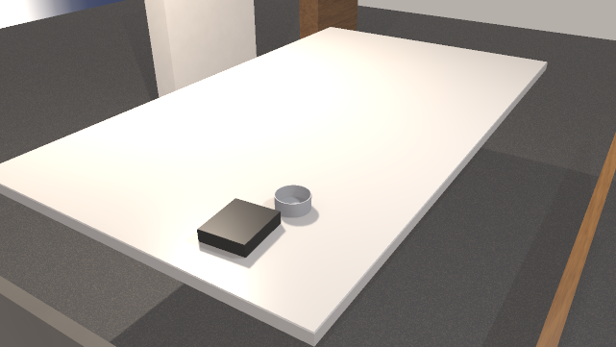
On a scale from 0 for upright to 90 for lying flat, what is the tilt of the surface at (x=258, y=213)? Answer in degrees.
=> 90
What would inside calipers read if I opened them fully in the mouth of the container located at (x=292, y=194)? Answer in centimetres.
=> 7.2
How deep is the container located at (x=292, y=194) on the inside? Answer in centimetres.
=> 2.8
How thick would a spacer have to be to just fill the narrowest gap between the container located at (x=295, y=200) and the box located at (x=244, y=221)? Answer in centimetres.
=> 2.3
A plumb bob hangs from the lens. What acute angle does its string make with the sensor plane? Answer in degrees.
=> 29
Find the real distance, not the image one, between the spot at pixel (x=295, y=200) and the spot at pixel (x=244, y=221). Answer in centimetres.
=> 14.9
